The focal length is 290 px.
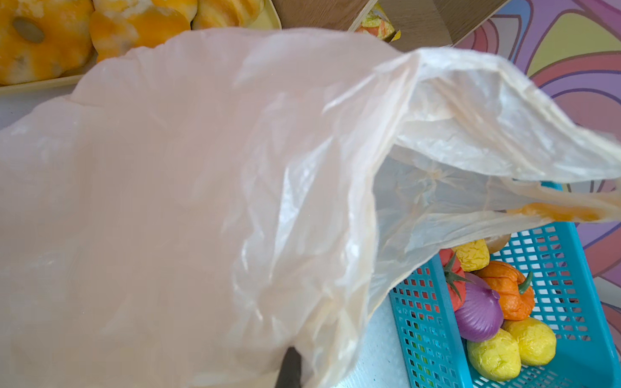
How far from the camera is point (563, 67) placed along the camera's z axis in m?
0.465

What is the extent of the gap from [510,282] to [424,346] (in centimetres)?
16.3

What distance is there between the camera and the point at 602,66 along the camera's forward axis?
432mm

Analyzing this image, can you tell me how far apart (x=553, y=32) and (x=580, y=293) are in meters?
0.366

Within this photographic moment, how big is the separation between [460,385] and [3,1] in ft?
1.483

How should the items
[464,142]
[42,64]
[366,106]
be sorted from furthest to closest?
[42,64], [464,142], [366,106]

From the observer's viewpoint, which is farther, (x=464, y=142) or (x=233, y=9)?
(x=233, y=9)

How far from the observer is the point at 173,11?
0.259 m

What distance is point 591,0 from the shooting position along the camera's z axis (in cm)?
42.3

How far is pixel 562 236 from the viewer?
14.63 inches

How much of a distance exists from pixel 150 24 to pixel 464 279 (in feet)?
1.262

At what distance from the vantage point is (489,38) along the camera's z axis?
20.88 inches

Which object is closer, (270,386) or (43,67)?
(270,386)

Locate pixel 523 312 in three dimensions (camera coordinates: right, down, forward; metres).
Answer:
(0.270, 0.141, 0.368)

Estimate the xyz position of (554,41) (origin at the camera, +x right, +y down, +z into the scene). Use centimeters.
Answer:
(37.7, -22.0, 46.5)

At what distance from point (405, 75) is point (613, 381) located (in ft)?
1.544

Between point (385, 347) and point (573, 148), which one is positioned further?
point (385, 347)

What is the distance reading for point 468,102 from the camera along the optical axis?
86mm

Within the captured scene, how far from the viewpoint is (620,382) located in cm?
33.3

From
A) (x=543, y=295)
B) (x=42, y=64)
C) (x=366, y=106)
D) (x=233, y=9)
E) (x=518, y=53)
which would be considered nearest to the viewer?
(x=366, y=106)

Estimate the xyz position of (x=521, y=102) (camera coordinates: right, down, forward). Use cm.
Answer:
(5.8, -2.3, 8.2)

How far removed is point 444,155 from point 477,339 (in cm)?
31.9

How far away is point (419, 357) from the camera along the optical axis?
0.981ft
